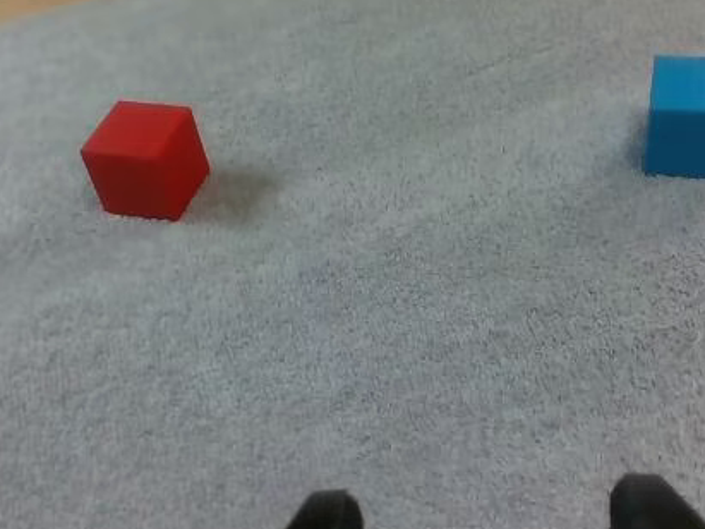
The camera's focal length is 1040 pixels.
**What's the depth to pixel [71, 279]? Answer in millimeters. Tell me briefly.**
About 488 mm.

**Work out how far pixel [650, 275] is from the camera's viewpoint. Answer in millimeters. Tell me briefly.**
Pixel [650, 275] sits about 436 mm away.

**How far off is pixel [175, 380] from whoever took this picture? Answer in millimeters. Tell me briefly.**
Estimated at 435 mm.

